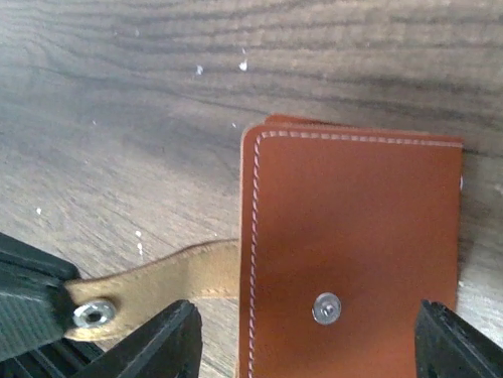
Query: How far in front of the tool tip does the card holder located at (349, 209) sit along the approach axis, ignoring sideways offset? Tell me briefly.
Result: 2.5 centimetres more.
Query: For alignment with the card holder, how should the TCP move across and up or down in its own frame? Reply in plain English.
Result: 1.1 centimetres to the right and 1.8 centimetres up in the gripper's frame.
